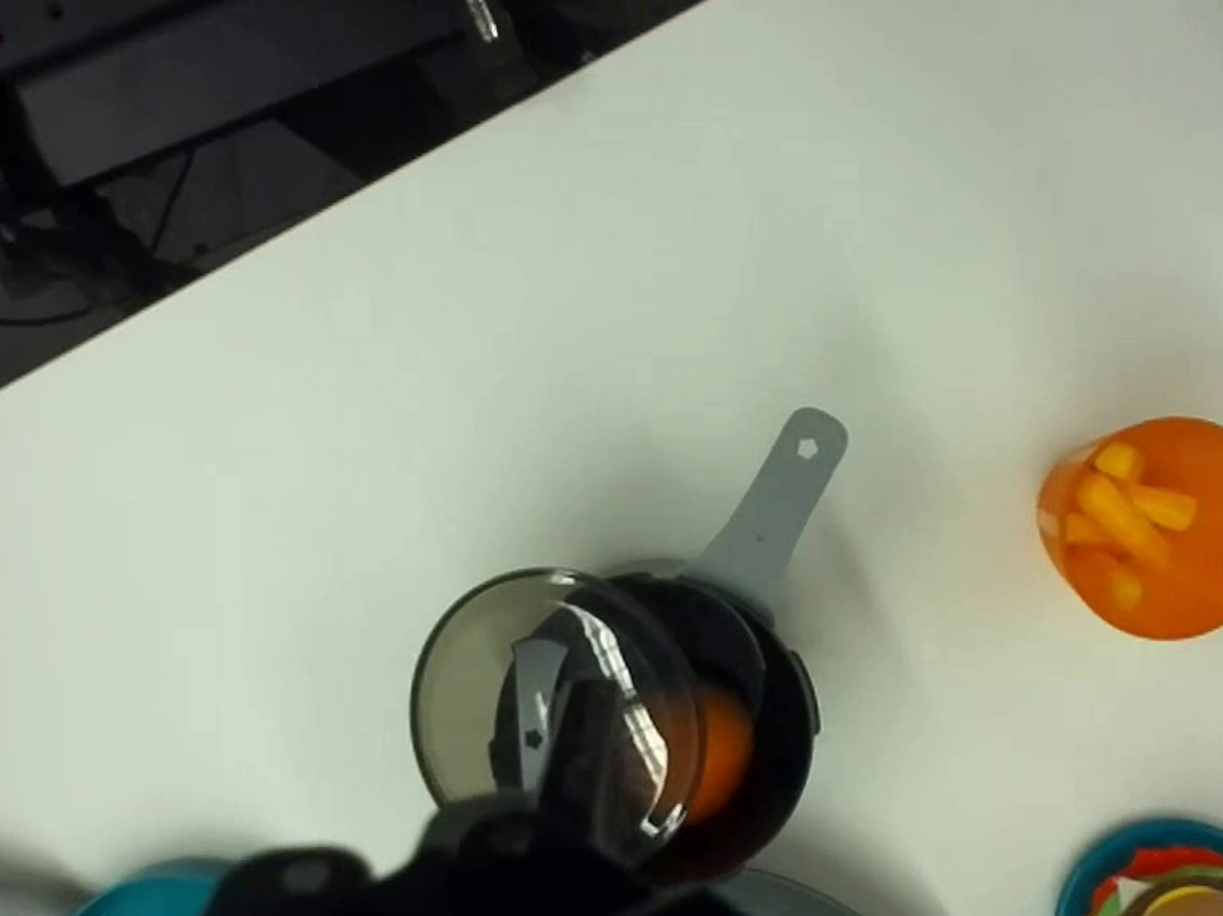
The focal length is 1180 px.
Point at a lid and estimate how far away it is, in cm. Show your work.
Pixel: (544, 642)
Opposite edges: (419, 658), (701, 748)
Size in the image = √((701 - 419)² + (748 - 658)²) = 296 px
True size ≈ 11.0 cm
Distance = focal length · true size / size in the image = 1180 · 11.0 / 296 = 43.9 cm
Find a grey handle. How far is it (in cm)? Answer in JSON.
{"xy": [7, 915], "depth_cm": 48.7}
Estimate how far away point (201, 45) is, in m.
0.46
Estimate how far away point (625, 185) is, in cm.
47.0
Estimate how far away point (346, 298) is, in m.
0.47
